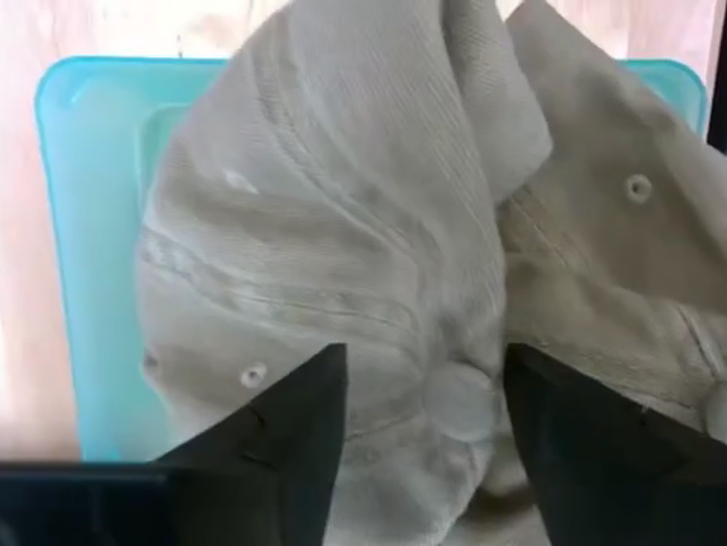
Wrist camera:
The z-distance from the camera to the teal tray located at 91,228 is nine inches.
The range from the camera to the spot at 721,258 is five inches.
Given the spot at 70,495 and the spot at 432,49, the farther one from the lens is the spot at 432,49.
Of the spot at 662,126 and the spot at 146,35, the one in front from the camera's view is the spot at 662,126.
Along the camera's viewing axis, the spot at 676,261 is five inches out.
